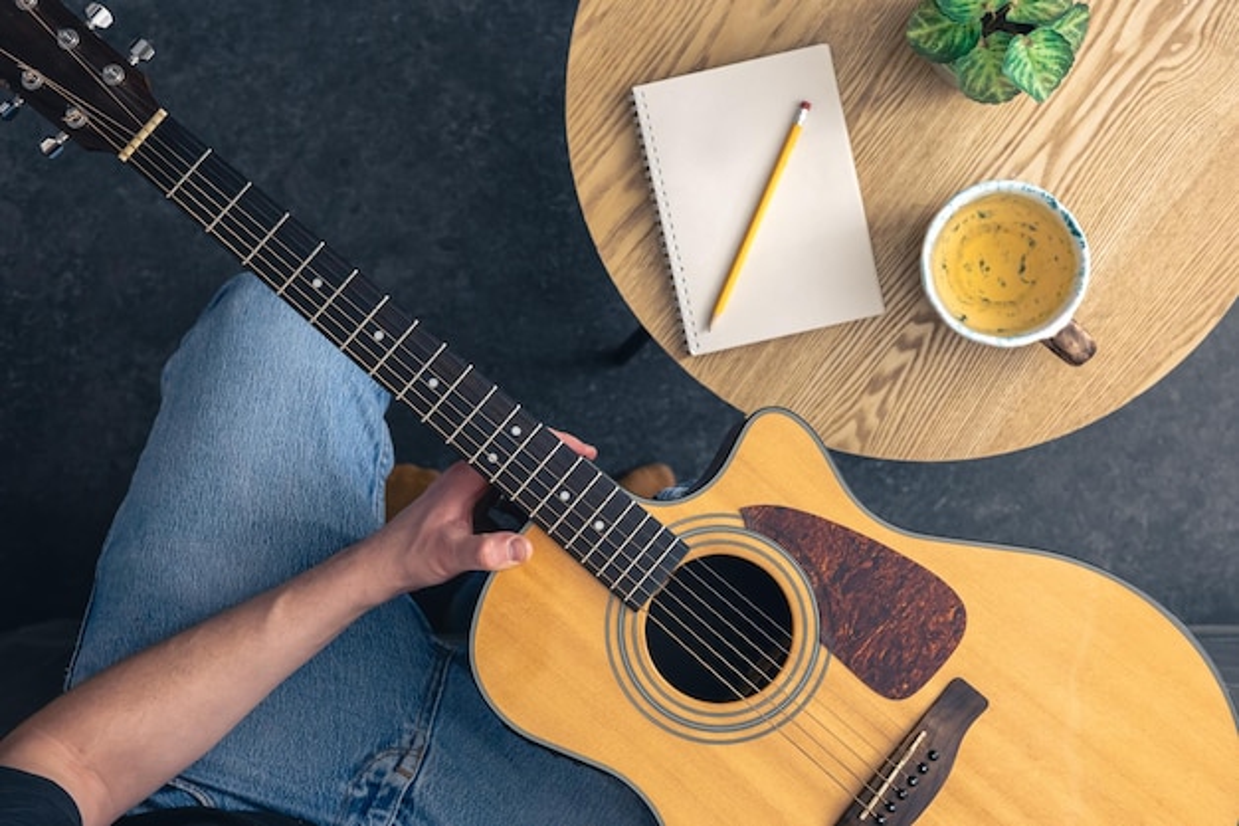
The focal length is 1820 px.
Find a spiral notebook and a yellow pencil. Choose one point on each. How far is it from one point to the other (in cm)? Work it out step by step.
Spiral notebook: at (731, 181), depth: about 132.9 cm
Yellow pencil: at (761, 210), depth: about 132.3 cm
Gap across the image: about 3.1 cm
Depth gap = 132.9 - 132.3 = 0.6 cm
Straight-line distance = sqrt(gap across the image^2 + depth gap^2) = sqrt(3.1^2 + 0.6^2) = 3.2 cm
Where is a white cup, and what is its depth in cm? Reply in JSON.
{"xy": [1010, 268], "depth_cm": 130.7}
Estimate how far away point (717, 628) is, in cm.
131.8
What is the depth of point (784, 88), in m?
1.33
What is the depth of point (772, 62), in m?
1.33
